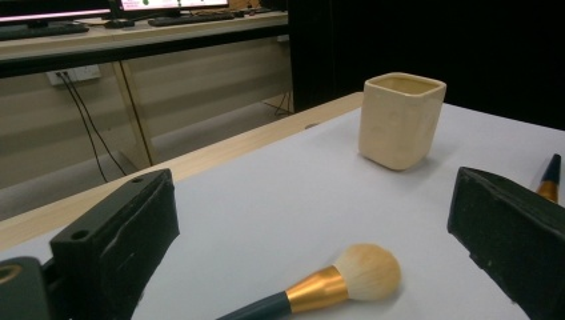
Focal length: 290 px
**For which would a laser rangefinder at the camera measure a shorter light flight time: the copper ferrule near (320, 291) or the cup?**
The copper ferrule.

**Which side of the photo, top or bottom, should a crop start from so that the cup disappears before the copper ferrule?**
Top.

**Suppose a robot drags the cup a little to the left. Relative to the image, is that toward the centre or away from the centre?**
Toward the centre.

